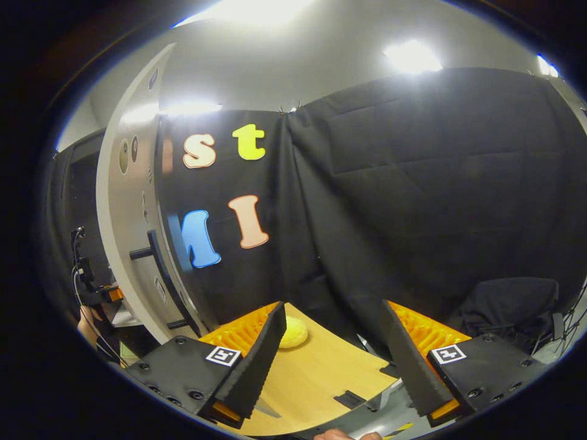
### The small round yellow coaster near (294, 333) is how far from the camera (centimetres)?
approx. 61.4 centimeters

### Less than 160 centimeters between the lens and the spot at pixel (372, 244)? True or false?
true

### How far does the spot at pixel (376, 145) lie from the point of view of this shot (centimetres)?
approx. 77.6 centimeters

### Which sits further from the lens, the spot at pixel (369, 301) or the spot at pixel (420, 127)?
the spot at pixel (369, 301)

### How far does the spot at pixel (345, 285) lie from the point of view of this shot (centimetres)?
approx. 92.9 centimeters

